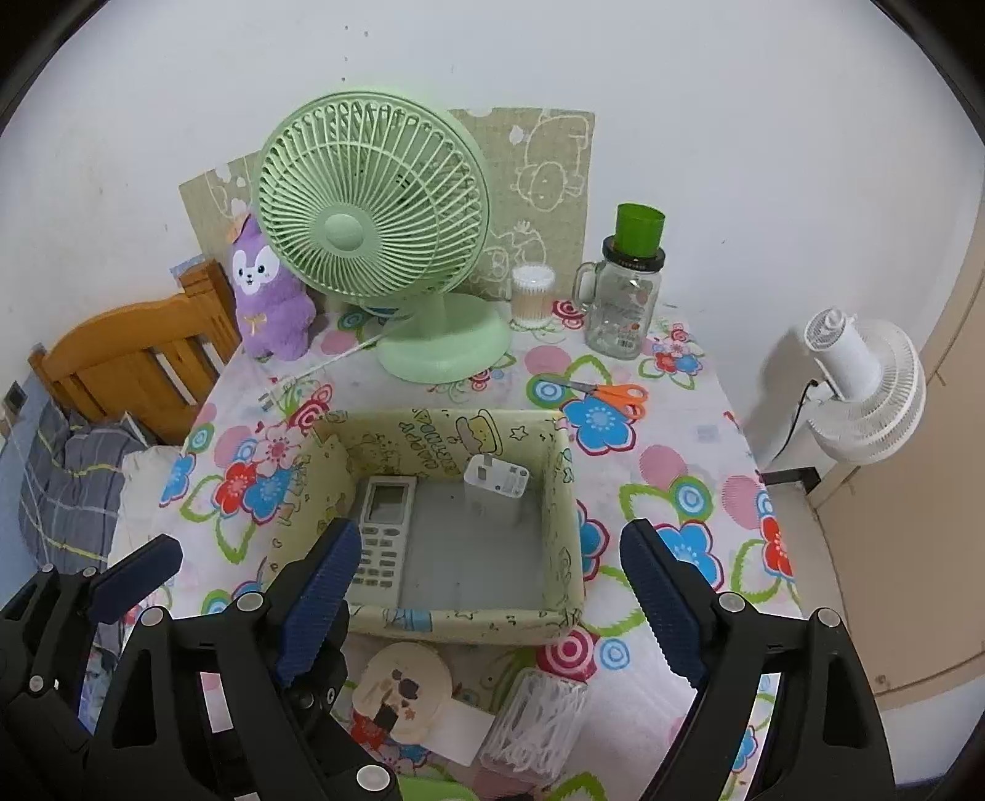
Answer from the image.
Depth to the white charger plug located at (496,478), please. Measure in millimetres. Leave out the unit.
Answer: 283
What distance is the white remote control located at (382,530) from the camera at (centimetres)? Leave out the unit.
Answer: 29.4
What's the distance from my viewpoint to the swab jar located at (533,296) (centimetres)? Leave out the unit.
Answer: 46.0
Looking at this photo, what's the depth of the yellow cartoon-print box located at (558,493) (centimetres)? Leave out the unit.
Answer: 24.5
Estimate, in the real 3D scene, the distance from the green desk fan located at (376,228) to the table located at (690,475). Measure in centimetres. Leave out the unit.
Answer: 36.4
